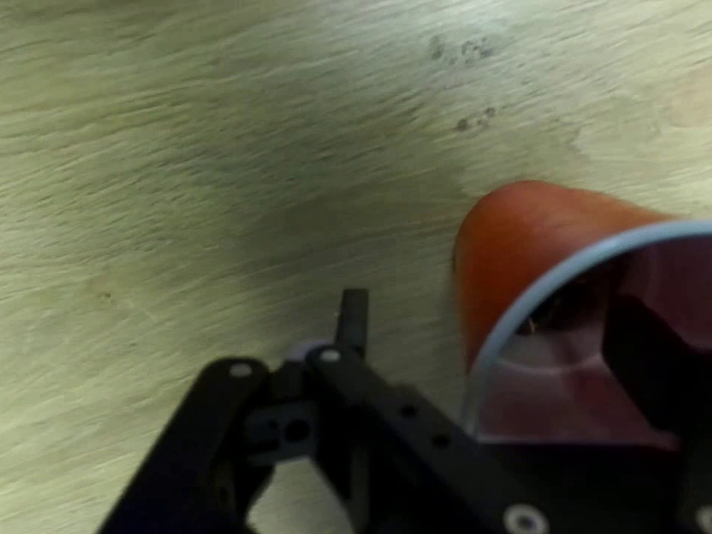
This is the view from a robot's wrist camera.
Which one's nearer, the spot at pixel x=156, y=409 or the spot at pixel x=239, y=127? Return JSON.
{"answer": "spot at pixel x=239, y=127"}
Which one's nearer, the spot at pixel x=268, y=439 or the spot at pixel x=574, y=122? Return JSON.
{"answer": "spot at pixel x=268, y=439"}
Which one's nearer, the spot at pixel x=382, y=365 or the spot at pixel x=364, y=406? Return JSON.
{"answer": "spot at pixel x=364, y=406"}
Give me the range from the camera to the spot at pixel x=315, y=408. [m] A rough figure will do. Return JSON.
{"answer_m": 0.12}
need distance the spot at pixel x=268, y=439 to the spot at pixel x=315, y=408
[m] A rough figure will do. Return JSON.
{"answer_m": 0.01}
